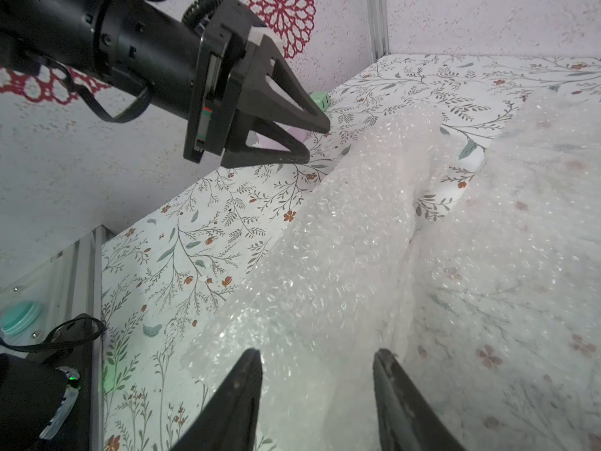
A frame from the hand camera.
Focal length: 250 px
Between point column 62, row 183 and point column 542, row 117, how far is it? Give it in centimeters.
70.4 centimeters
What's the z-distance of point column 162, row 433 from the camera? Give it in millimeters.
212 millimeters
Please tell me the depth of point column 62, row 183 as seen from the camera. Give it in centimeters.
44.2 centimeters
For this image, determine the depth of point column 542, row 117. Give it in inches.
11.1 inches
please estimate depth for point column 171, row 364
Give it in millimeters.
250 millimeters
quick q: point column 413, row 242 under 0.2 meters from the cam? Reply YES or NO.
NO
